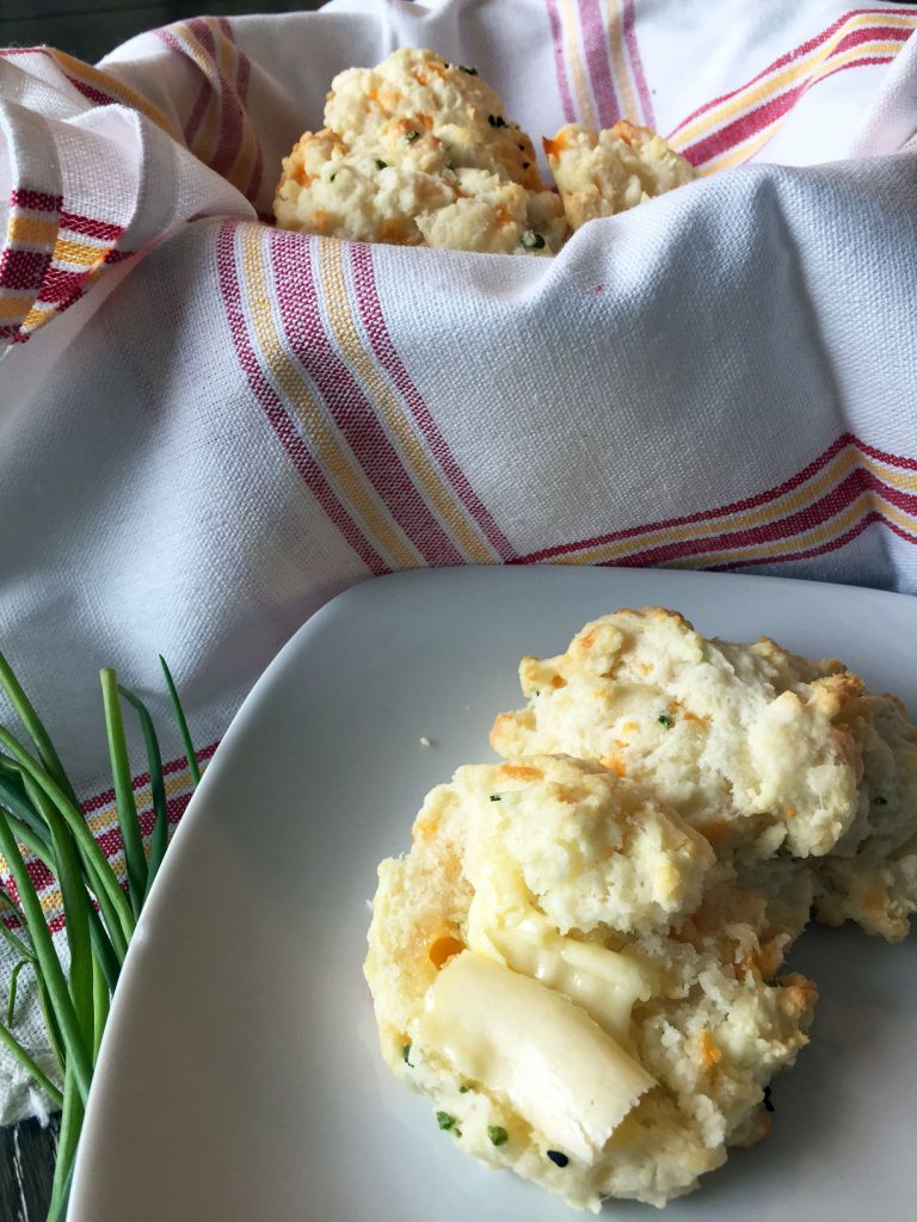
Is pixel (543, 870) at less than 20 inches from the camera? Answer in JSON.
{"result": true}
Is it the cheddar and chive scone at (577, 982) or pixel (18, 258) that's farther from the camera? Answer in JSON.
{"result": "pixel (18, 258)"}
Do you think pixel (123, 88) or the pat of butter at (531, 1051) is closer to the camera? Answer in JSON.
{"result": "pat of butter at (531, 1051)"}
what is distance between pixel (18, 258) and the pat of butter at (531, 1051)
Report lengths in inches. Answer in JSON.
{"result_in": 6.5}
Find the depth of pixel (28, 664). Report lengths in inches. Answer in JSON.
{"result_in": 14.4}
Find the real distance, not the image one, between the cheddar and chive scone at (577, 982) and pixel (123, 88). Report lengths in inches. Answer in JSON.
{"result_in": 8.6}
